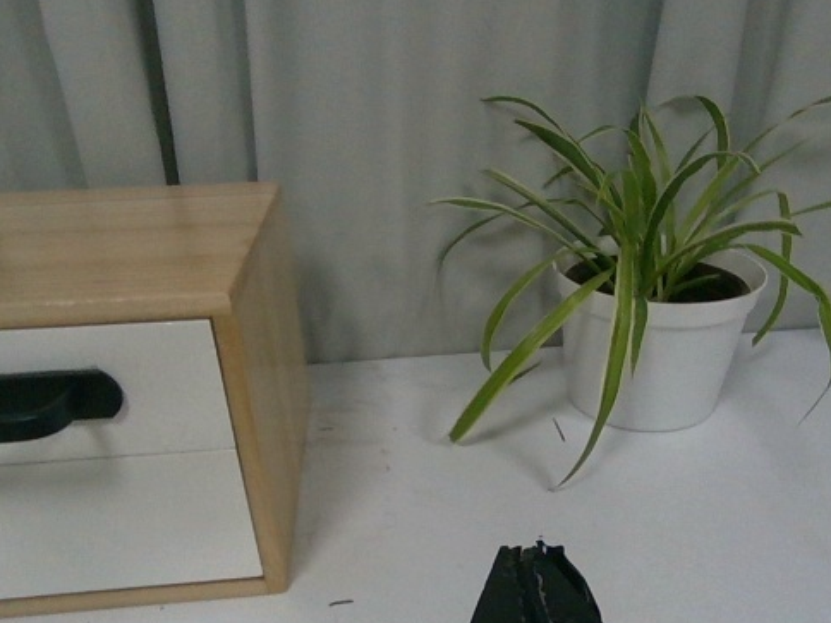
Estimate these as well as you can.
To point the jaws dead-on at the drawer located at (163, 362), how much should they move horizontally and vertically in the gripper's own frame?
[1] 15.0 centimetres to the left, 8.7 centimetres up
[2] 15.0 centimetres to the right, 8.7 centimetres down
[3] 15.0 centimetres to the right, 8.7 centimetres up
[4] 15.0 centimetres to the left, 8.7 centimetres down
[4] 15.0 centimetres to the left, 8.7 centimetres down
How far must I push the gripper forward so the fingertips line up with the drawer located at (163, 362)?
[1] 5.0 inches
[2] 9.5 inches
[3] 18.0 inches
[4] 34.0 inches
[2] 9.5 inches
